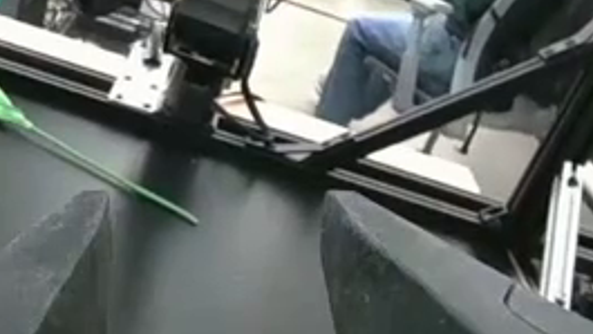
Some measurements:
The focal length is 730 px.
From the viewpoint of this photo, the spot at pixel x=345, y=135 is 764 millimetres away.
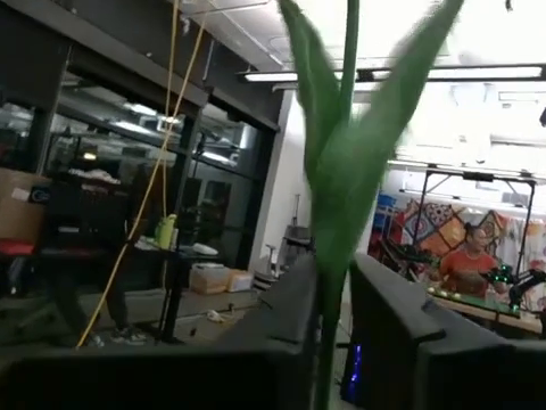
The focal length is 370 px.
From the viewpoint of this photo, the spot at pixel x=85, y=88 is 3342 millimetres away.
